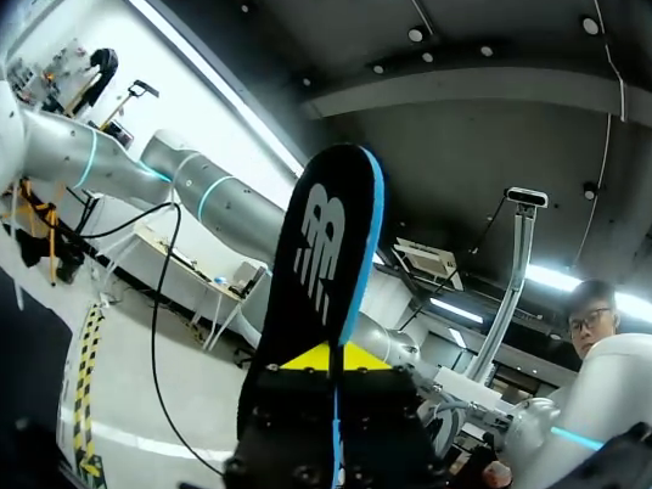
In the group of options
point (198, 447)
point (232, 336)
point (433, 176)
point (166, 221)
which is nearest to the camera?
point (198, 447)

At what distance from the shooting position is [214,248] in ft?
9.95

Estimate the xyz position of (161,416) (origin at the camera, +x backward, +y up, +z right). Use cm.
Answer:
(-111.0, -109.3, -107.6)

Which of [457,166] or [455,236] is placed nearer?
[457,166]

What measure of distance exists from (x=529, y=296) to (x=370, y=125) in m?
3.68

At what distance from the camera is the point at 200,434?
3.969 feet

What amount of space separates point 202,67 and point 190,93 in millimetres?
385

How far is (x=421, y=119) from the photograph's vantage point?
7.941 feet

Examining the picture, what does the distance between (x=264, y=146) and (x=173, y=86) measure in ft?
4.89

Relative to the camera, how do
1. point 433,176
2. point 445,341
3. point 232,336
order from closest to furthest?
point 433,176 → point 232,336 → point 445,341

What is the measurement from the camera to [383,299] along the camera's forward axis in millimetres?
4823

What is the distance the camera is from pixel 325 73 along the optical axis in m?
2.44

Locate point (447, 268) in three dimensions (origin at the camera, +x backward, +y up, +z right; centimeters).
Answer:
(-352.0, -34.7, 180.3)

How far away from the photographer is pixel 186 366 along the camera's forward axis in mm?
1934

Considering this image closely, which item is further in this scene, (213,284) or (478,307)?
(478,307)

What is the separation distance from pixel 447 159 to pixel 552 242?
1.71m

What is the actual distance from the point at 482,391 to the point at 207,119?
335.6cm

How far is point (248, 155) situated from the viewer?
304.8 centimetres

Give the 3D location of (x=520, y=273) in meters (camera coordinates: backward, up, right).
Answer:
(-0.528, -0.072, 0.506)

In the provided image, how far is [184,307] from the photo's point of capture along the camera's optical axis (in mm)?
2940

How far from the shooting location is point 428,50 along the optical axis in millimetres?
1558

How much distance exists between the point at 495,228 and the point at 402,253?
161.0 cm

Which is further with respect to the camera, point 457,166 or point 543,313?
point 543,313
